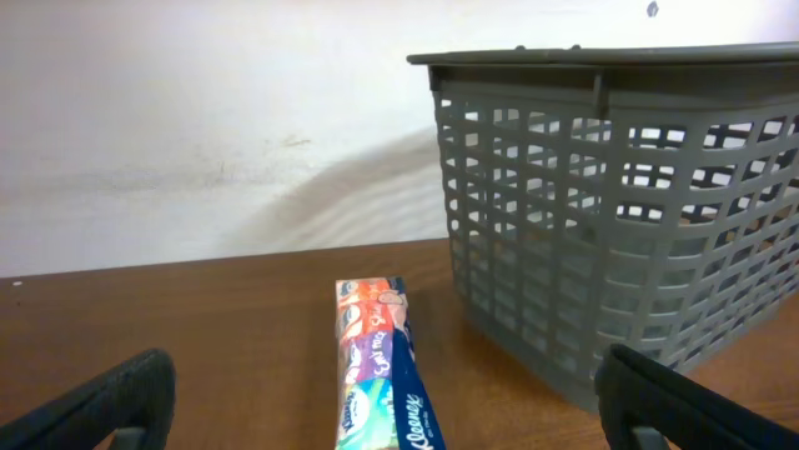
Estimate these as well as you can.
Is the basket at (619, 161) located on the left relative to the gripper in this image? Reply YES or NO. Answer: NO
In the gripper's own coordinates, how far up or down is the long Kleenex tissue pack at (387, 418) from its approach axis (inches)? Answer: You'd move 6.3 inches down.
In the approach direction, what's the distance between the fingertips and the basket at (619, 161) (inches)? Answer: I'd say 5.8 inches.
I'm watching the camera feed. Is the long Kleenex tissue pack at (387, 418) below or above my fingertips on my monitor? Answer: In the picture, the long Kleenex tissue pack at (387, 418) is below the fingertips.
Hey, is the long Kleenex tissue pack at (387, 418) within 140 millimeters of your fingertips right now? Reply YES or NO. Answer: NO
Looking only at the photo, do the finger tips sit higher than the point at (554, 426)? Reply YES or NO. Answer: YES.
